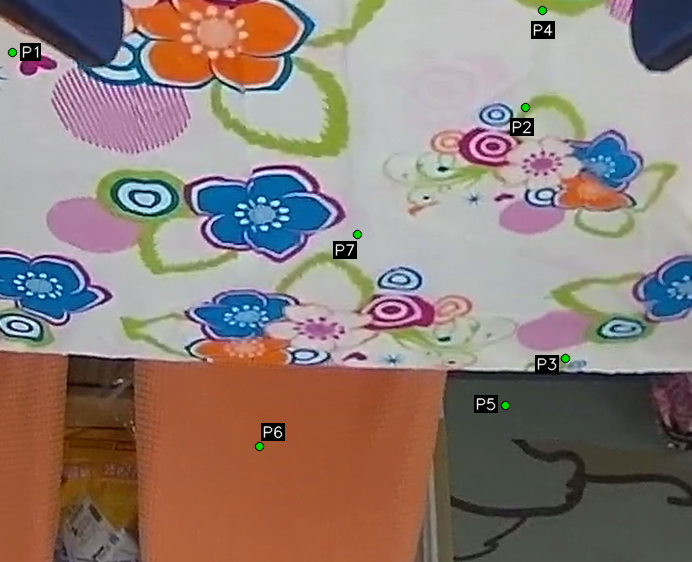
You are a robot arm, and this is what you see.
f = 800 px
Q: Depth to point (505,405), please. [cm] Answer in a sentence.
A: It's about 160 cm away.
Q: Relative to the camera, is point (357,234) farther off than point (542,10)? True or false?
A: true
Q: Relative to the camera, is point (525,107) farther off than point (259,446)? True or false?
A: false
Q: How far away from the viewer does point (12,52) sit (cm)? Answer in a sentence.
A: That's 31 cm.
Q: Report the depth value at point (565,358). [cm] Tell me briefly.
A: About 57 cm.
